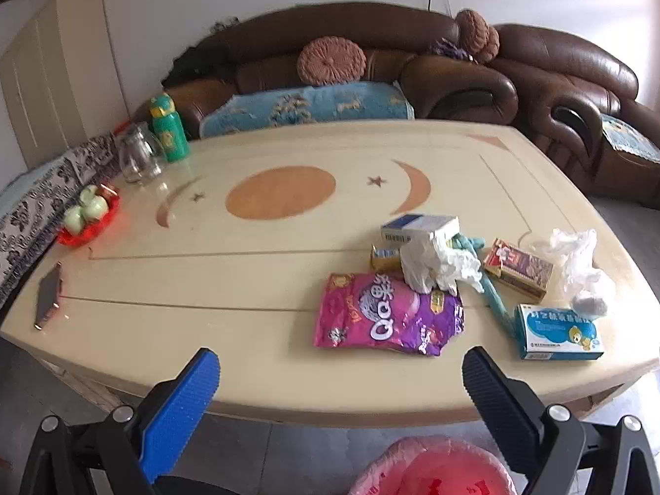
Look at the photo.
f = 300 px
[request] Splitting the image down the middle, would the left piece hold more or less of the blue medicine box seen at (560, 338) than the right piece?
[reply] less
[request] If the camera swivels sideways, in which direction, left or right, does the blue medicine box seen at (560, 338) get centred before it is lost?
[reply] right
[request] Cropping away the half of the image without the green bottle seen at (168, 129), which half would be kept, right or left?
[reply] left
